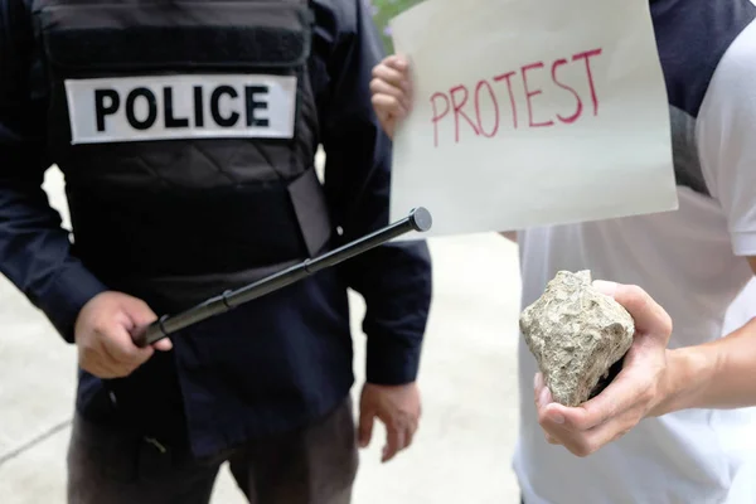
1. Is the gray rock at (576,337) small enough across to fit a 14 cm opening?
(a) No
(b) Yes
b
